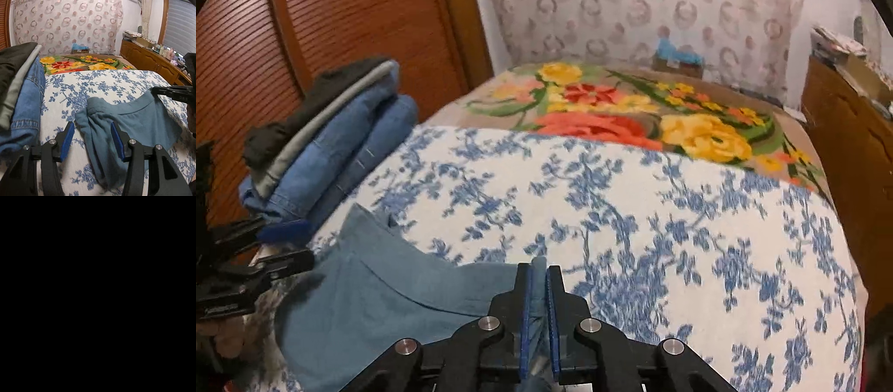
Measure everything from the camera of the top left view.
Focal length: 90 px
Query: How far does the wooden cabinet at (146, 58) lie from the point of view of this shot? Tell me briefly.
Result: About 136.0cm.
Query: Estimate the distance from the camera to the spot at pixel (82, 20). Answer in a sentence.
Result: The camera is 130.6cm from the spot at pixel (82, 20).
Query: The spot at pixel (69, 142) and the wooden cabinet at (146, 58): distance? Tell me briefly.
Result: Close to 171.7cm.
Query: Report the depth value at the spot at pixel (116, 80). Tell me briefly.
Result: Looks like 29.4cm.
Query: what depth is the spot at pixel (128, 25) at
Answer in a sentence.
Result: That's 157.2cm.
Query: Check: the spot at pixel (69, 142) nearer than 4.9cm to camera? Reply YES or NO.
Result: NO
